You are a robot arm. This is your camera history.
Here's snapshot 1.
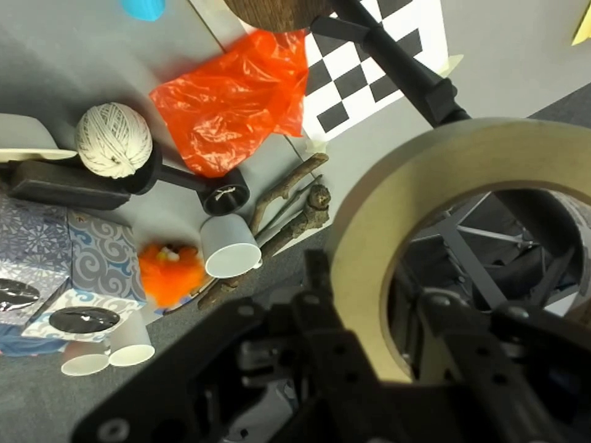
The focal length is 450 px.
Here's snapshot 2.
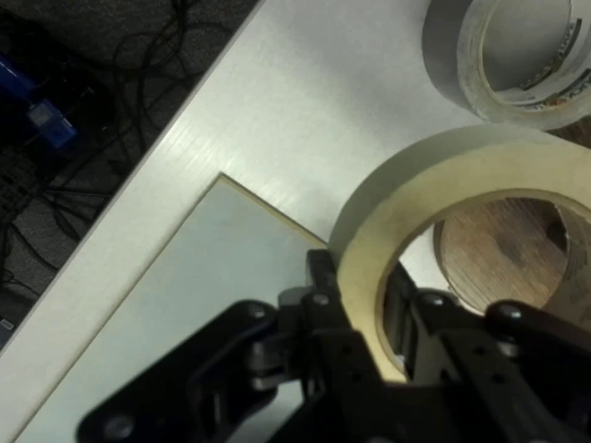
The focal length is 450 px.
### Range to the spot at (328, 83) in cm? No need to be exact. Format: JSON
{"answer_cm": 29}

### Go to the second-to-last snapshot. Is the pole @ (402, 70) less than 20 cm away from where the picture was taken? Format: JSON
{"answer": false}

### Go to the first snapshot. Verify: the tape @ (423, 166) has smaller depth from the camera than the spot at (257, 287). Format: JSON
{"answer": true}

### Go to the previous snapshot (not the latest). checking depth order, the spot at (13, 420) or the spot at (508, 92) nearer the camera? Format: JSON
{"answer": "spot at (508, 92)"}

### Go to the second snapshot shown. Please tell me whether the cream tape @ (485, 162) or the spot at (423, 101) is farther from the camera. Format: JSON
{"answer": "spot at (423, 101)"}

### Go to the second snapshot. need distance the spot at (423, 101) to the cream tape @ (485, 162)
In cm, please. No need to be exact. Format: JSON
{"answer_cm": 18}

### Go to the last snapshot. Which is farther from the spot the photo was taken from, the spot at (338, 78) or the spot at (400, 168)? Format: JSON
{"answer": "spot at (338, 78)"}

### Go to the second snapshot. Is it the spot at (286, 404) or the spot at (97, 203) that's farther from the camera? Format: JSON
{"answer": "spot at (97, 203)"}

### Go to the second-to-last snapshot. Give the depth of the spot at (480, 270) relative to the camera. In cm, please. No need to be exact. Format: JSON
{"answer_cm": 207}

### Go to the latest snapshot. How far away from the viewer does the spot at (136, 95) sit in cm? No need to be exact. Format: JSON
{"answer_cm": 100}

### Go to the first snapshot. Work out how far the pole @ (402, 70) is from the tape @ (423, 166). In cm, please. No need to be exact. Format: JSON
{"answer_cm": 19}

